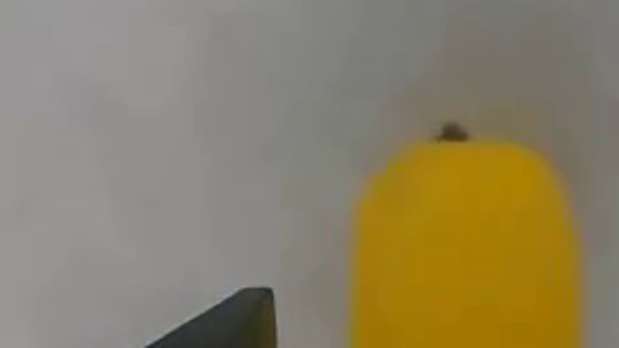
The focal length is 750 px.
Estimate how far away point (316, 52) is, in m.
0.159
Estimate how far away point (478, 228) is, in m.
0.128
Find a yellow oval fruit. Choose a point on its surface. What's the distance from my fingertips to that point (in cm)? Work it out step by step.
Where the fingertips would meet: at (465, 316), depth ≈ 10.9 cm
Yellow oval fruit: at (467, 279), depth ≈ 12.8 cm
Forward = object depth - fingertip depth = 12.8 - 10.9 = 1.9 cm
Right of the fingertips ≈ 0.2 cm
Down from the fingertips ≈ -0.3 cm
Total distance = √(forward² + right² + down²) = √(1.9² + 0.2² + (-0.3)²) = 1.9 cm
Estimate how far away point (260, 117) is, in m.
0.165
